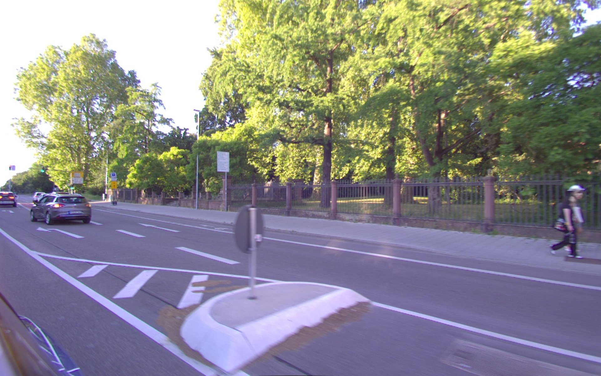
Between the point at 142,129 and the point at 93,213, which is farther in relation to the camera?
the point at 142,129

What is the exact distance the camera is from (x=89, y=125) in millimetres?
58367

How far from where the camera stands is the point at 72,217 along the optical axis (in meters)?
14.1

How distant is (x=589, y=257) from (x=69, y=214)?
1845cm

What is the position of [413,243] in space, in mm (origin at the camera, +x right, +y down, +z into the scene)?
(3649, 1700, 9705)

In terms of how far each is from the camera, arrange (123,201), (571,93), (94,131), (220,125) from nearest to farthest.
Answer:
(571,93), (123,201), (220,125), (94,131)

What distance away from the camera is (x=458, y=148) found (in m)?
16.4

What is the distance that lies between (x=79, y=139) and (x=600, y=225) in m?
71.8

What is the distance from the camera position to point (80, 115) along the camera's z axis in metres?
51.5

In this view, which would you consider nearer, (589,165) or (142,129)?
(589,165)

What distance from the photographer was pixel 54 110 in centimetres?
4739

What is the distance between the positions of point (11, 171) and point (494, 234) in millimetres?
66132

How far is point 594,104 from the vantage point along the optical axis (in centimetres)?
879

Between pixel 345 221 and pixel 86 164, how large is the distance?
60.3 meters

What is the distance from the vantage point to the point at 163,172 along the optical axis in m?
39.6

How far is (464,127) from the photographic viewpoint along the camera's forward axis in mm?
15639

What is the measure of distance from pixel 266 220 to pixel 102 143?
5171 cm

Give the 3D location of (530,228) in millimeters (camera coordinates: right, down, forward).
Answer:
(7773, 1328, 10366)

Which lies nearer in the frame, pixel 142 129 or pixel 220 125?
pixel 142 129

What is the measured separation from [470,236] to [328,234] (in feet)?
16.2

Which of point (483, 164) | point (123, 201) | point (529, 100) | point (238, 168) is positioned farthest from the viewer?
point (123, 201)

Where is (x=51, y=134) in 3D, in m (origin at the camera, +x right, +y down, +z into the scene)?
(-37.87, -7.85, 48.42)

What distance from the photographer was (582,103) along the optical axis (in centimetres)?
1052
